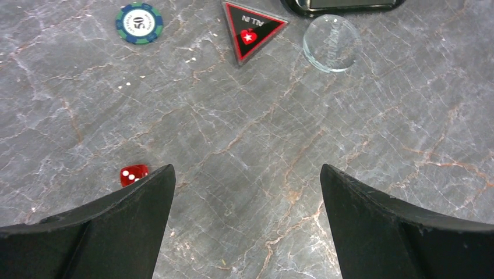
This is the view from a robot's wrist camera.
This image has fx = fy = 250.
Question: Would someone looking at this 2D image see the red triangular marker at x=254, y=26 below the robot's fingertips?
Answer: No.

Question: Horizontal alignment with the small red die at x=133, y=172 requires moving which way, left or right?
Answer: Left.

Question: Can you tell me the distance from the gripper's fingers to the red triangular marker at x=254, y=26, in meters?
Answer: That's about 0.15 meters.

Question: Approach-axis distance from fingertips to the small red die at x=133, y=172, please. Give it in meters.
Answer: Roughly 0.02 meters.

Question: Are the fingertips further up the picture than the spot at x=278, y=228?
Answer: Yes.

